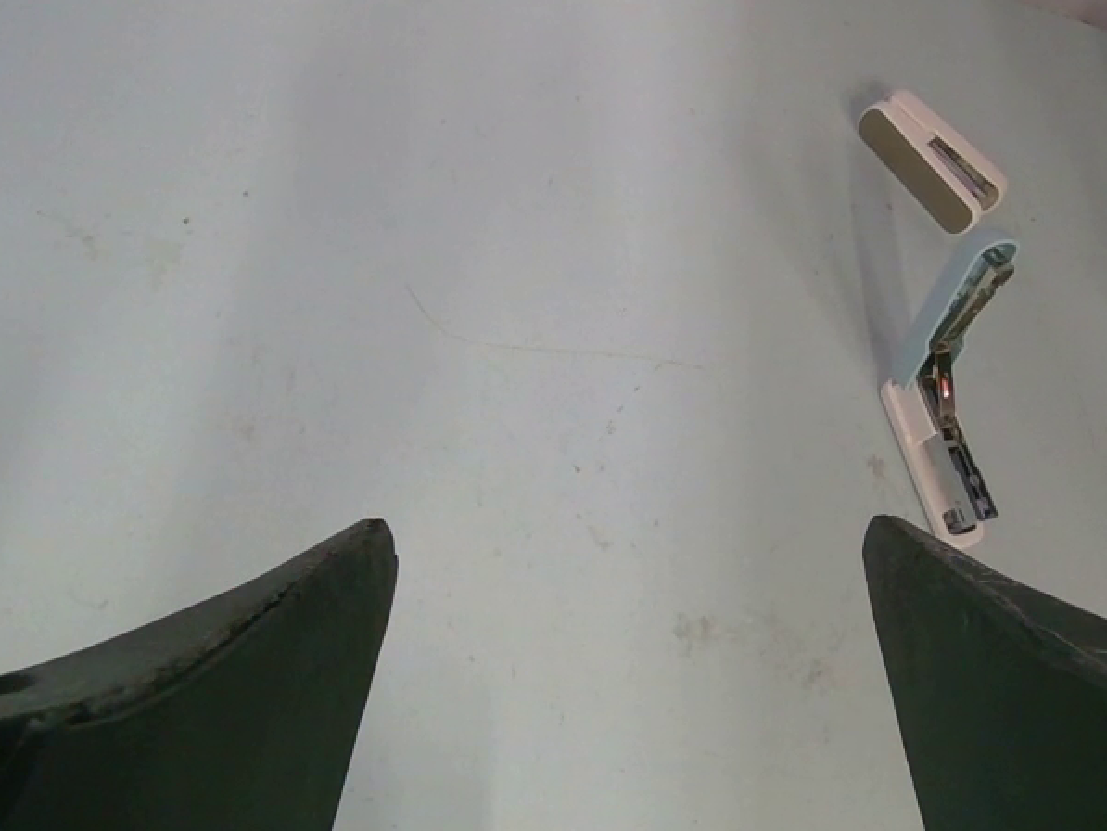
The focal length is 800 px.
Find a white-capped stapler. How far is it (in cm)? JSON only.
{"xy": [950, 175], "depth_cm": 51.1}
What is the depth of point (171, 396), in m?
0.359
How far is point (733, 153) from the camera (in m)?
0.501
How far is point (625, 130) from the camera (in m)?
0.483
